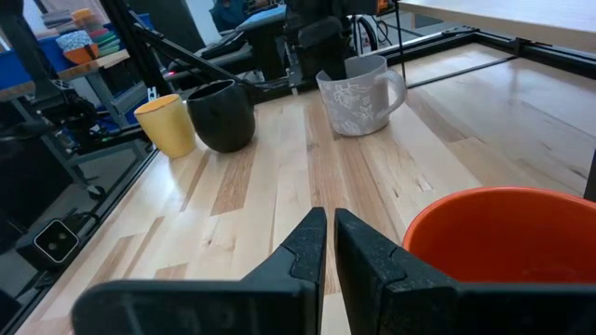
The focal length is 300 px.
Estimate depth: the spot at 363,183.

Approx. 14.2 inches

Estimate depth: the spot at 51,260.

Approx. 14.4 inches

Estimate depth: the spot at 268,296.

Approx. 1.4 inches

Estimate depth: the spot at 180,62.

Approx. 28.5 inches

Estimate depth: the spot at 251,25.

Approx. 39.4 inches

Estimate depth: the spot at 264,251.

Approx. 12.3 inches

